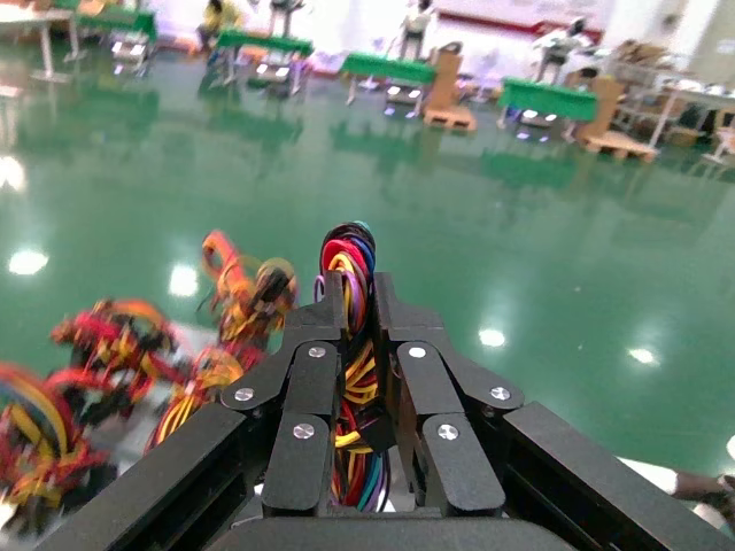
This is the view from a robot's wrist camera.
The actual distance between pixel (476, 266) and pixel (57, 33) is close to 21.4 feet.
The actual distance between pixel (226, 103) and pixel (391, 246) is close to 10.3 feet.
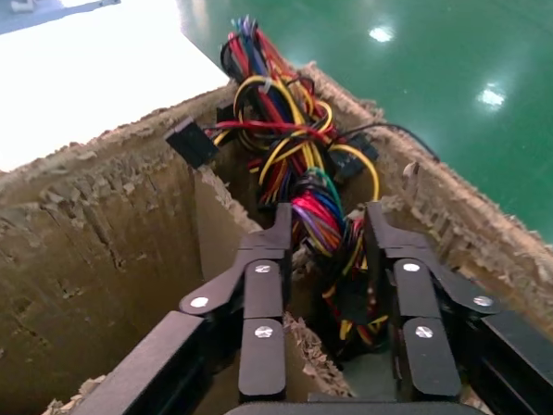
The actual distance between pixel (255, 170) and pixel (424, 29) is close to 7.0 feet.
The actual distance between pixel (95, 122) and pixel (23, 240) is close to 1.6 feet.
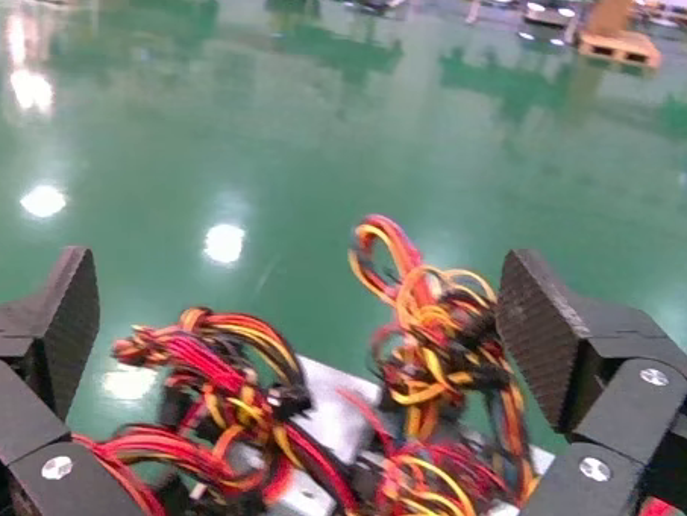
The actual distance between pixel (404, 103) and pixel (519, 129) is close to 2.1 feet.
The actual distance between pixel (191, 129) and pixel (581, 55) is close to 12.0 feet.
